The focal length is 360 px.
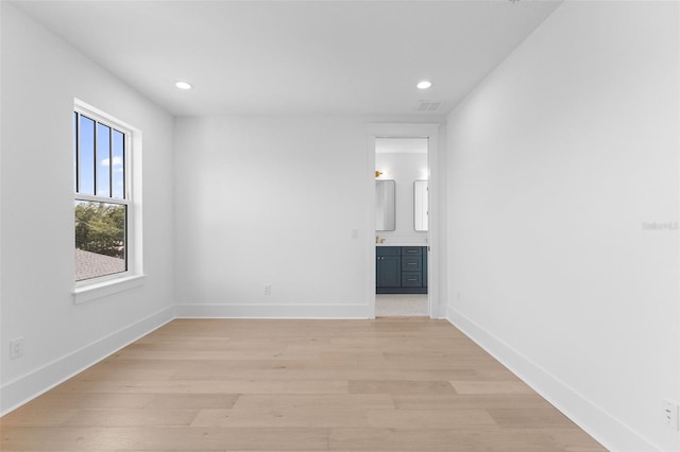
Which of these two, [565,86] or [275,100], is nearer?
[565,86]

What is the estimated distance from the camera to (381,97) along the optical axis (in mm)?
3854

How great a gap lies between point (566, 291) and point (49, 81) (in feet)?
12.4

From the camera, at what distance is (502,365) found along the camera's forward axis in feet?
9.74

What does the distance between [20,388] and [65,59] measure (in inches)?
91.8

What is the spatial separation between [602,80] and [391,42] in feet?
4.63

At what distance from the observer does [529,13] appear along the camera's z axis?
236cm

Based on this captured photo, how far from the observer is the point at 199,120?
179 inches

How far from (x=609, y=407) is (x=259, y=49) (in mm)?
3229

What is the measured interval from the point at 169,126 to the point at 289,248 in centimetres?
209

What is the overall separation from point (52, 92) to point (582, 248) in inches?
145

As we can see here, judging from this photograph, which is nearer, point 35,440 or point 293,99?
point 35,440

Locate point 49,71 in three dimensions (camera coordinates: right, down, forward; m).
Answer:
(-2.07, -1.10, 2.59)

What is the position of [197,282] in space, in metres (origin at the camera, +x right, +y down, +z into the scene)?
(-1.80, 0.72, 4.57)

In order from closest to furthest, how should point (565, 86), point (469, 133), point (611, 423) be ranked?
1. point (611, 423)
2. point (565, 86)
3. point (469, 133)

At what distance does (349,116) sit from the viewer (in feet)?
14.9

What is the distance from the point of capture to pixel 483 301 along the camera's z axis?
3.45 m

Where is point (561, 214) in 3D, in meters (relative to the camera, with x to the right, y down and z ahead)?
(1.40, -0.07, 2.29)

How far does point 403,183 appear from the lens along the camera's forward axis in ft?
21.9

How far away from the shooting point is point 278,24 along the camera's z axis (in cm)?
248

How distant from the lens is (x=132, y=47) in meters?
2.80

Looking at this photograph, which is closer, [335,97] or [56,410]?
[56,410]

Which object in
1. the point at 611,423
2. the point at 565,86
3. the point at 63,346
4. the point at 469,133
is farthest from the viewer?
the point at 469,133
